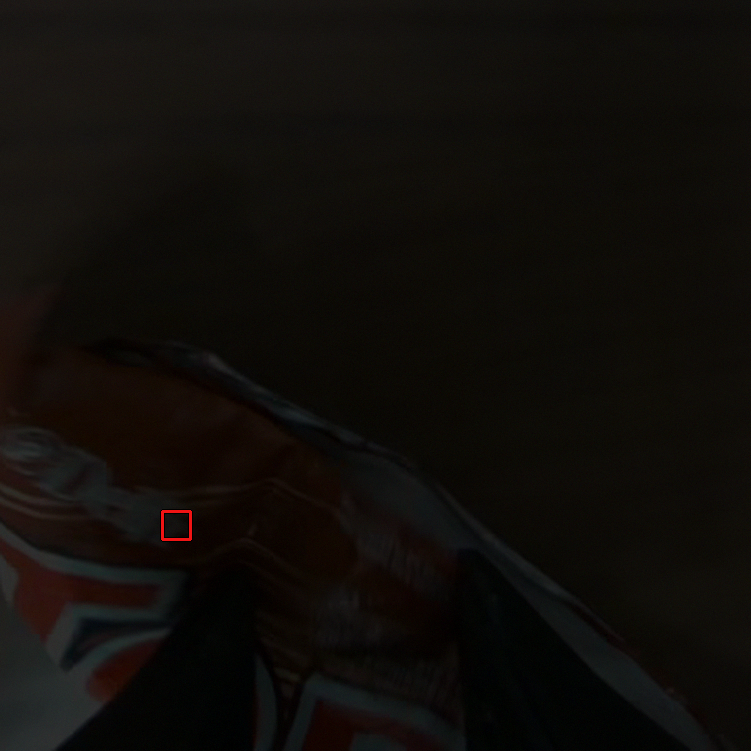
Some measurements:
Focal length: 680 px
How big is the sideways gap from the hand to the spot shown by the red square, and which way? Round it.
Left: 2cm.

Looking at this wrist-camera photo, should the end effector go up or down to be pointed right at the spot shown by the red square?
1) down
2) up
2

